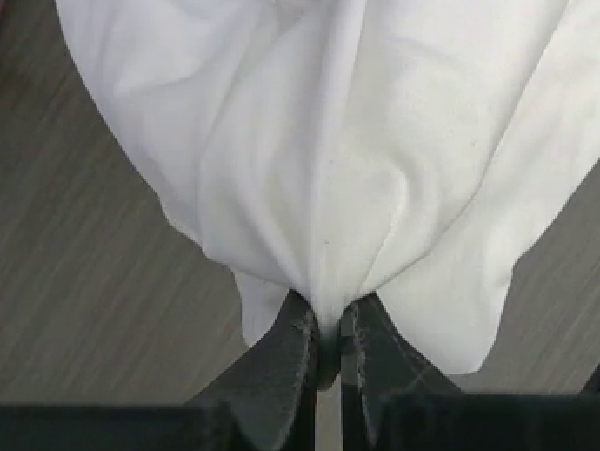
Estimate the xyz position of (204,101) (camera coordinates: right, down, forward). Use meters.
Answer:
(-0.023, -0.030, 0.164)

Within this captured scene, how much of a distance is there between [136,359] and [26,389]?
8.4cm

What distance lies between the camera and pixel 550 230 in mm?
457

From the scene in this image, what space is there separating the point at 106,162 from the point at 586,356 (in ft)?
1.183

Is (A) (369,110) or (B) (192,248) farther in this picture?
(B) (192,248)

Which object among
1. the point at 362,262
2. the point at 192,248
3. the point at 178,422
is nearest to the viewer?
the point at 178,422

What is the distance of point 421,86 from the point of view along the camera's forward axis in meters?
0.146

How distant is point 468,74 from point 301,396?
0.306 feet

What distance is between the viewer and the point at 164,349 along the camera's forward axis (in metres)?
0.495

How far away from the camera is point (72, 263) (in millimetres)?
499

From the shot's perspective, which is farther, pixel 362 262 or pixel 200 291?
pixel 200 291

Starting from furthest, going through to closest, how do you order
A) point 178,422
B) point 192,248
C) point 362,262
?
1. point 192,248
2. point 362,262
3. point 178,422

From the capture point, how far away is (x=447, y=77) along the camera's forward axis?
14.8cm

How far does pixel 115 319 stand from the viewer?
498 millimetres

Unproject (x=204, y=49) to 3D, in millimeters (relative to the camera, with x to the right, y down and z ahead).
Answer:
(-24, -45, 174)

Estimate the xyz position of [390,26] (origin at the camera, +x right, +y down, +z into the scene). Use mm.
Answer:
(20, -45, 151)

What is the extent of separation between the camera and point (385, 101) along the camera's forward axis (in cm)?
14.4

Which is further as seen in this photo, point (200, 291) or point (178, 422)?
point (200, 291)

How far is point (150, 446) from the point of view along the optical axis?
0.034 meters

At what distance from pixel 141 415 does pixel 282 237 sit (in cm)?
10.3

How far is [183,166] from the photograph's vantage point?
16.0cm

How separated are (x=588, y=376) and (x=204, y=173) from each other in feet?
1.298
